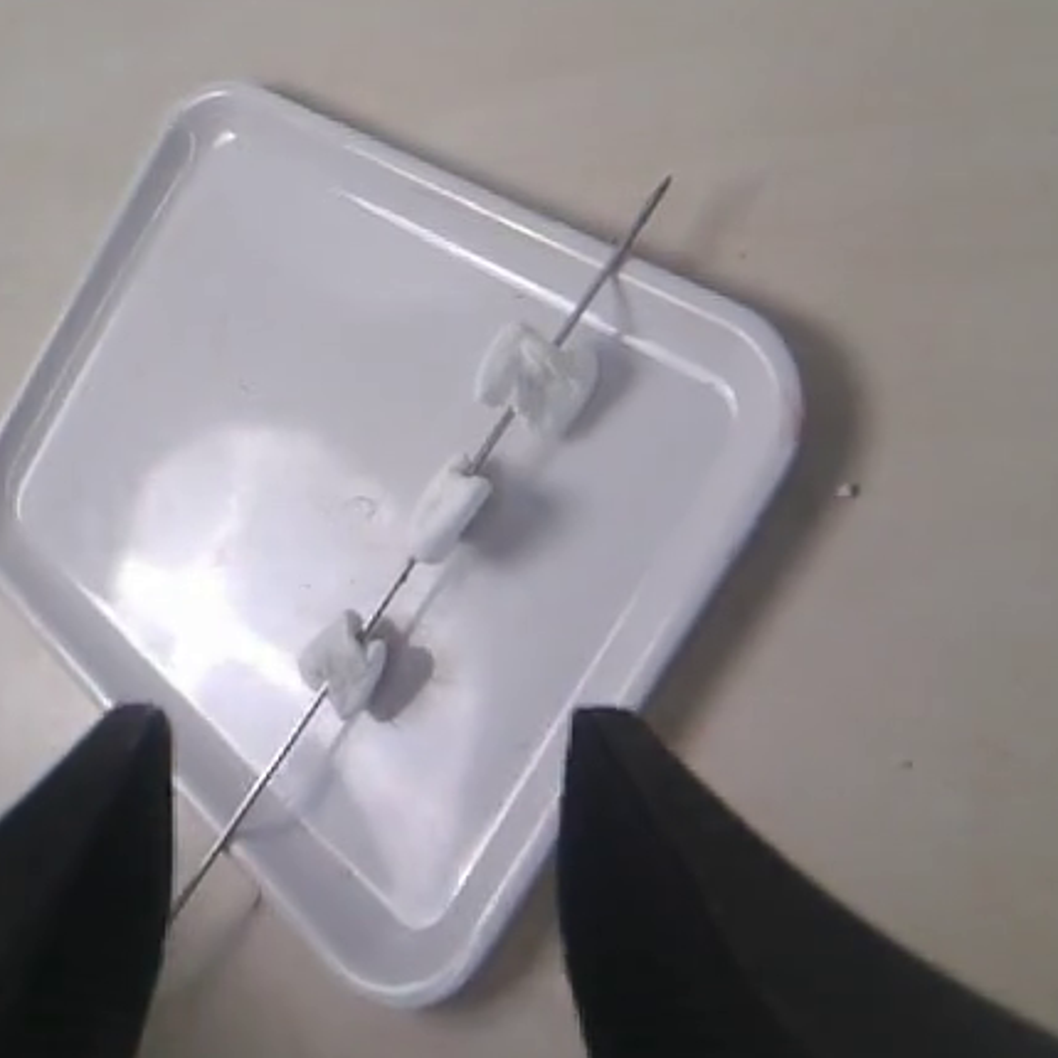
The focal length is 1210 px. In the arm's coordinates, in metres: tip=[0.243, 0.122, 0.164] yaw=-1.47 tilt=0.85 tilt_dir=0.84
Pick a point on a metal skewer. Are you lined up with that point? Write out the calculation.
Metal skewer: pixel (622, 247)
Where the gripper would land if lowered vertically: (864, 782)
Error right in the image ≈ -0.050 m
Error up in the image ≈ 0.133 m
Image right, in the arm's axes = (cos(yaw), sin(yaw)) = (cos(-1.47), sin(-1.47)) = (0.101, -0.995)
Image up, in the arm's axes = (-sin(yaw), cos(yaw)) = (0.995, 0.101)
Move = error right × image right + error up × image up = -0.050 × (0.101, -0.995) + 0.133 × (0.995, 0.101) = (0.127, 0.063) m
Target = tip + move = (0.243, 0.122) + (0.127, 0.063) = (0.370, 0.185) m
Length of the move = √(0.127² + 0.063²) = 0.142 m
Lined up (within 0.02 m)? 0.142 ≥ 0.02, so no
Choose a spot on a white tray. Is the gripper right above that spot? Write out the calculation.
White tray: pixel (245, 398)
Where the gripper would land if lowered vertically: (864, 782)
Error right in the image ≈ -0.181 m
Error up in the image ≈ 0.114 m
Image right, in the arm's axes = (cos(yaw), sin(yaw)) = (cos(-1.47), sin(-1.47)) = (0.101, -0.995)
Image up, in the arm's axes = (-sin(yaw), cos(yaw)) = (0.995, 0.101)
Move = error right × image right + error up × image up = -0.181 × (0.101, -0.995) + 0.114 × (0.995, 0.101) = (0.095, 0.192) m
Target = tip + move = (0.243, 0.122) + (0.095, 0.192) = (0.338, 0.314) m
Length of the move = √(0.095² + 0.192²) = 0.214 m
Lined up (within 0.02 m)? 0.214 ≥ 0.02, so no
